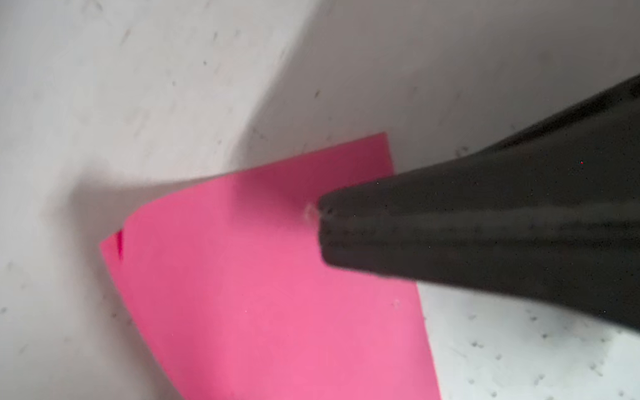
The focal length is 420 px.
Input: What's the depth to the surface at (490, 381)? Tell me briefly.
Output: The camera is separated from the surface at (490, 381) by 11.8 centimeters.
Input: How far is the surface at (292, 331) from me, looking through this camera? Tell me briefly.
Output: The surface at (292, 331) has a depth from the camera of 9.7 centimeters.
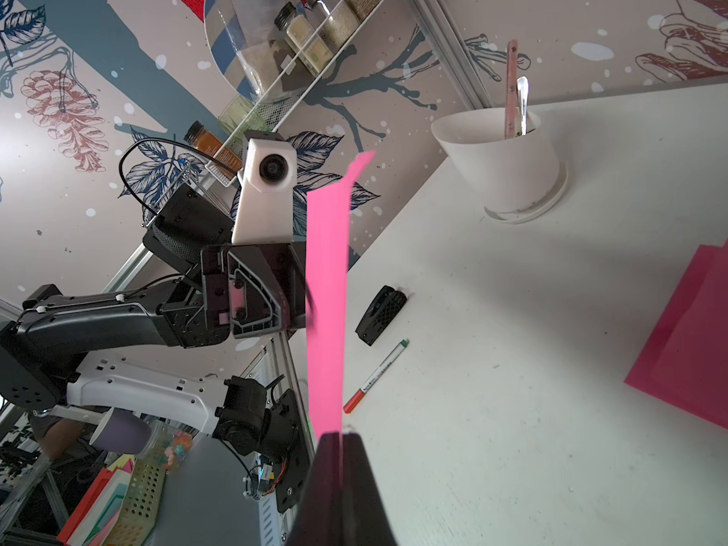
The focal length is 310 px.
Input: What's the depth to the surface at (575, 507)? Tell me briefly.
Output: The camera is separated from the surface at (575, 507) by 27.7 centimeters.
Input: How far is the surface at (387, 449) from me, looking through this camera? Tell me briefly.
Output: The surface at (387, 449) has a depth from the camera of 41.8 centimeters.
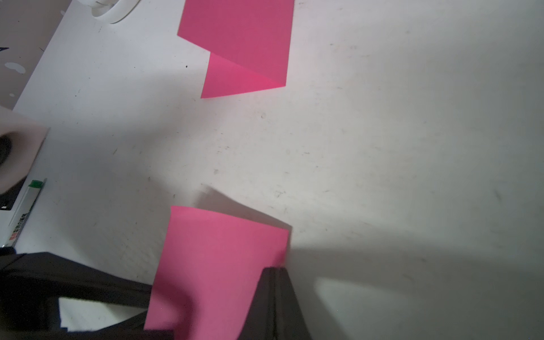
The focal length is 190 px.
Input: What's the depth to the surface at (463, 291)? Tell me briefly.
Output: The camera is separated from the surface at (463, 291) by 7.5 centimeters.
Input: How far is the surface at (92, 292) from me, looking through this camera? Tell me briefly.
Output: The surface at (92, 292) has a depth from the camera of 10.3 centimeters.
